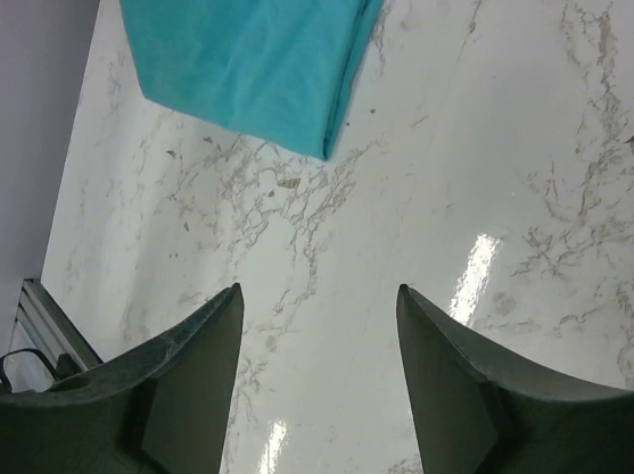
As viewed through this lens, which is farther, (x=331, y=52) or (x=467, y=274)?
(x=331, y=52)

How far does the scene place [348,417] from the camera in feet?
1.043

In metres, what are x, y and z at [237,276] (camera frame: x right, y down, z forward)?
(-0.072, 0.036, 0.405)

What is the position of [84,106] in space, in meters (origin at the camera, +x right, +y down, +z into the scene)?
(-0.338, -0.191, 0.649)

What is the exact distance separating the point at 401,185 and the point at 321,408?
176mm

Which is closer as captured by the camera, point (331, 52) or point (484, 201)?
point (484, 201)

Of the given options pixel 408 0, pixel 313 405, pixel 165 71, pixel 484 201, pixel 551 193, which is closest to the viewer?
pixel 551 193

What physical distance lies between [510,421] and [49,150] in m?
0.808

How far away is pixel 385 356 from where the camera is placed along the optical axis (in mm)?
302

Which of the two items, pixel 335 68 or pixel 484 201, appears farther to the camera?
pixel 335 68

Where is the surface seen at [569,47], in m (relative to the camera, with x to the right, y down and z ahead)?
(0.139, -0.104, 0.239)

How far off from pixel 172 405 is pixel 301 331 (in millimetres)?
273

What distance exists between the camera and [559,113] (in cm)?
24.1

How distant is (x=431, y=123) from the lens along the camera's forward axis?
0.952ft

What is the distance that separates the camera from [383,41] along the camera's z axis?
0.319 meters

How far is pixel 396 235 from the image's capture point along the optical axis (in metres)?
0.302

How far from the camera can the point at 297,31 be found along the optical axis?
1.120ft

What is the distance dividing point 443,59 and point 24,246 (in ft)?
2.422

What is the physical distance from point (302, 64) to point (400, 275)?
17.7cm

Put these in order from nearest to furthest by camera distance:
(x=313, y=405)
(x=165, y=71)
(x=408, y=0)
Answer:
(x=408, y=0), (x=313, y=405), (x=165, y=71)

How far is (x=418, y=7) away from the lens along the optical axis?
0.992 ft

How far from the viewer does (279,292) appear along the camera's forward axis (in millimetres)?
371

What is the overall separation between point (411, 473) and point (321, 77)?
0.281 metres
